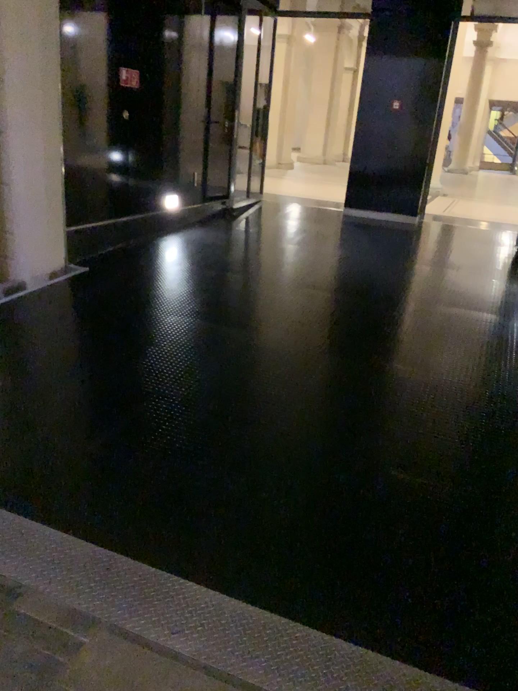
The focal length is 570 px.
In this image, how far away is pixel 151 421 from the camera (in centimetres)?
289

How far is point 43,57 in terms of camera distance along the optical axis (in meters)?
4.44

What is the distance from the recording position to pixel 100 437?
273 centimetres

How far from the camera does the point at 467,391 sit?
337 centimetres

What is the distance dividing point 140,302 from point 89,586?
2.75 meters

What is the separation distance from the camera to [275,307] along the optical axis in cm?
445

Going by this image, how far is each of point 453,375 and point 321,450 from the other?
1236 millimetres

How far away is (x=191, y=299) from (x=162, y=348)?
924mm

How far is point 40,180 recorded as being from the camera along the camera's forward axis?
15.7 ft

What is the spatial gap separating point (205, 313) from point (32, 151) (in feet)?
6.65

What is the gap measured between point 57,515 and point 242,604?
2.69 feet

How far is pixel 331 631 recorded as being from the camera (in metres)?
1.81

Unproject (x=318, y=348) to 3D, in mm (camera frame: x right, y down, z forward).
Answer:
(403, 69, 3834)

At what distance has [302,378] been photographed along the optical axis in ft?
11.3

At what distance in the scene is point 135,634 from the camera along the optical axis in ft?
5.79

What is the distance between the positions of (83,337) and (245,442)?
1.55m

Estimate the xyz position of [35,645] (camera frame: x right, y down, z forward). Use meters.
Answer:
(-0.66, 0.91, 1.71)

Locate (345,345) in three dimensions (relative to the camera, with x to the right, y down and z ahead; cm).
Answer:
(59, 5, 388)
